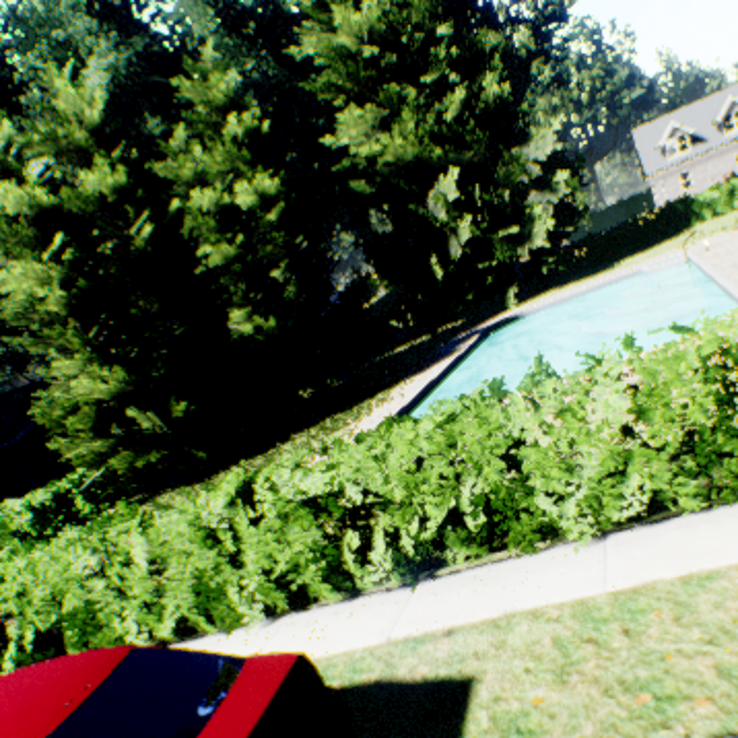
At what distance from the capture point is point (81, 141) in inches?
1013

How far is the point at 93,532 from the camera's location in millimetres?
9517

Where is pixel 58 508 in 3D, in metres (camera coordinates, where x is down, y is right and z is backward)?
(4.49, -9.32, -21.81)

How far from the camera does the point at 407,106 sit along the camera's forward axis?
132ft

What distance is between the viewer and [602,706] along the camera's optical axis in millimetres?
3990

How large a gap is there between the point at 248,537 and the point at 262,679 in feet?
11.9

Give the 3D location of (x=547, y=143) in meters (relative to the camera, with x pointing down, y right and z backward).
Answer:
(-11.70, 9.71, -36.19)

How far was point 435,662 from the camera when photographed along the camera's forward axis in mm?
5474

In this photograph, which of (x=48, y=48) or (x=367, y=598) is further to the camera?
(x=48, y=48)

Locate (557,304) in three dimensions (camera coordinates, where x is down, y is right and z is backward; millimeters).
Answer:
(-3193, 9759, -33454)

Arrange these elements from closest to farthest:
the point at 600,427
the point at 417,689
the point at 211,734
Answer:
1. the point at 211,734
2. the point at 417,689
3. the point at 600,427

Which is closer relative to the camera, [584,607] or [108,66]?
[584,607]

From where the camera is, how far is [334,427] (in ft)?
70.9

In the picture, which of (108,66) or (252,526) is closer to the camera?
(252,526)

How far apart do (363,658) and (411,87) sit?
36483mm

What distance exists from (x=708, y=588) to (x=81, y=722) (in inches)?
176

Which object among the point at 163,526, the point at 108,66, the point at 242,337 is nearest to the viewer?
the point at 163,526

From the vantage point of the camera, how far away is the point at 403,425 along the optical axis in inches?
307

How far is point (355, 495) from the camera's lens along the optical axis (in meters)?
7.20

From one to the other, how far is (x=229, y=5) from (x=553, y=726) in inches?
2461

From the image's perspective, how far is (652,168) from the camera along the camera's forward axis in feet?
197

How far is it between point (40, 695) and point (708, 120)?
226 ft

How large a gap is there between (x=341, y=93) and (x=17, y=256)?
883 inches
